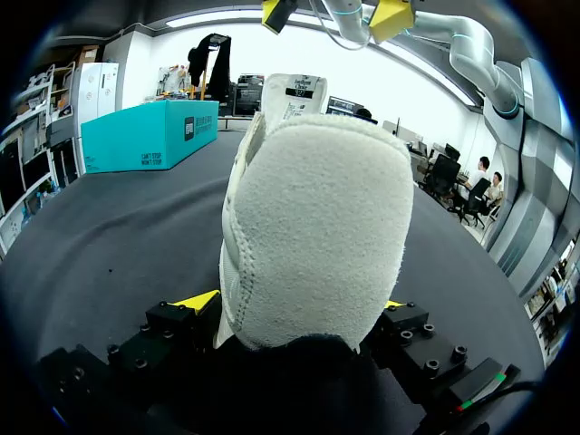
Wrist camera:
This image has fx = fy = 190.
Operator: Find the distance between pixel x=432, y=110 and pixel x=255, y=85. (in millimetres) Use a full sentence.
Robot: The vector from pixel x=432, y=110 to pixel x=255, y=85 has a length of 3349 mm.
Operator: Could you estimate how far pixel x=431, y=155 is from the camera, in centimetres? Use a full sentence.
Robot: The distance from the camera to pixel x=431, y=155 is 278.5 cm.
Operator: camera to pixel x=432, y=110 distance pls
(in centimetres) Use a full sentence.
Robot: In camera coordinates, pixel x=432, y=110 has a depth of 247.5 cm.
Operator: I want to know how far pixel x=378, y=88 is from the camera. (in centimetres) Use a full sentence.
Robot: The range from the camera to pixel x=378, y=88 is 238.1 cm.
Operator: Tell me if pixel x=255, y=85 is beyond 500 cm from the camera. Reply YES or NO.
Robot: NO.
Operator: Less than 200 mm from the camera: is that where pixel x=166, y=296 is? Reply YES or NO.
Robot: YES.
